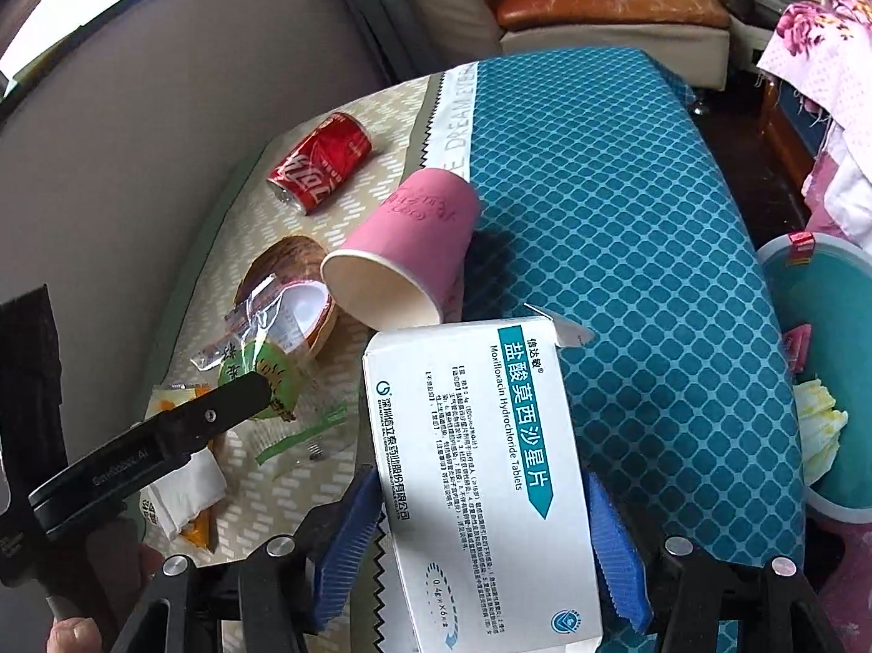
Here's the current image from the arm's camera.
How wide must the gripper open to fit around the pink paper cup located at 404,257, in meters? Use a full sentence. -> The breadth of the pink paper cup located at 404,257 is about 0.098 m.
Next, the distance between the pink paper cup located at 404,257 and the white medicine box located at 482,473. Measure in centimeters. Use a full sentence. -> The 3D distance between the pink paper cup located at 404,257 and the white medicine box located at 482,473 comes to 10.4 cm.
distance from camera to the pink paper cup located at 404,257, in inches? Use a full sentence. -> The range from the camera to the pink paper cup located at 404,257 is 6.5 in.
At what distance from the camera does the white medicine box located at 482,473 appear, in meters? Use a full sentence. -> The depth of the white medicine box located at 482,473 is 0.108 m.
